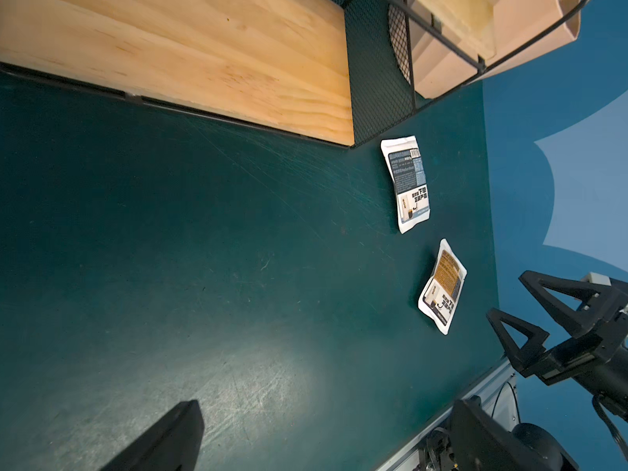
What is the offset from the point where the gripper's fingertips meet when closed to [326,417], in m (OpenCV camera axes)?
(0.010, 0.133, 0.190)

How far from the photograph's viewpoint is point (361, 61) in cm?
35.2

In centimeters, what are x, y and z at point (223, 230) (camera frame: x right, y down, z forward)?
(-7.8, -0.3, 23.7)

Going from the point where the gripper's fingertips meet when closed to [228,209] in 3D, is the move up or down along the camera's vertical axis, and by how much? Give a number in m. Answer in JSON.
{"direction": "up", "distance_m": 0.076}

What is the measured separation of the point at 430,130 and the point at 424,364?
0.36 meters

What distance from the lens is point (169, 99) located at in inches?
8.32

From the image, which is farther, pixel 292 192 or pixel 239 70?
pixel 292 192

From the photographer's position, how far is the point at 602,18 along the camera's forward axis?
44.5 cm

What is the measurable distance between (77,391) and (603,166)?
77.9 cm

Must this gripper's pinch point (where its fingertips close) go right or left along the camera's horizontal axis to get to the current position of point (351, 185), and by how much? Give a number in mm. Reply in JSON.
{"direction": "right", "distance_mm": 43}

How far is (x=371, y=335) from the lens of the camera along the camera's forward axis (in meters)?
0.33

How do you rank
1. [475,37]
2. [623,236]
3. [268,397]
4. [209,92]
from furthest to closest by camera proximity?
1. [623,236]
2. [268,397]
3. [209,92]
4. [475,37]

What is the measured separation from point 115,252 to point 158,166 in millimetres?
67

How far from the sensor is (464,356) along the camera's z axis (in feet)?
1.52

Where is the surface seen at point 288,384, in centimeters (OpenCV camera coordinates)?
(-2.5, 14.0, 25.9)

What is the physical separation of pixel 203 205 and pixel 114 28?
0.12 metres

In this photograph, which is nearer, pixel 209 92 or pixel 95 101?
pixel 95 101

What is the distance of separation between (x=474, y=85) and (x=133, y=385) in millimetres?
714

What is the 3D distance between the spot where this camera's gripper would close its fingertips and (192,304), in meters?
0.16

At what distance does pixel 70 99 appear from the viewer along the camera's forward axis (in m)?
0.19

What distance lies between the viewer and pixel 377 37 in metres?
0.38

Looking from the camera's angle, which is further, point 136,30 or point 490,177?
point 490,177

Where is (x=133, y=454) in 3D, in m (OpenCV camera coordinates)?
(-0.046, 0.052, 0.067)

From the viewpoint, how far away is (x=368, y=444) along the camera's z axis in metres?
0.31

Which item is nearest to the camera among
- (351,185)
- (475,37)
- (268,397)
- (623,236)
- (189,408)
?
(189,408)

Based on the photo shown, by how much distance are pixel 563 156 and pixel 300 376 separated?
24.56 inches

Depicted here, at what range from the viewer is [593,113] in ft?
1.53
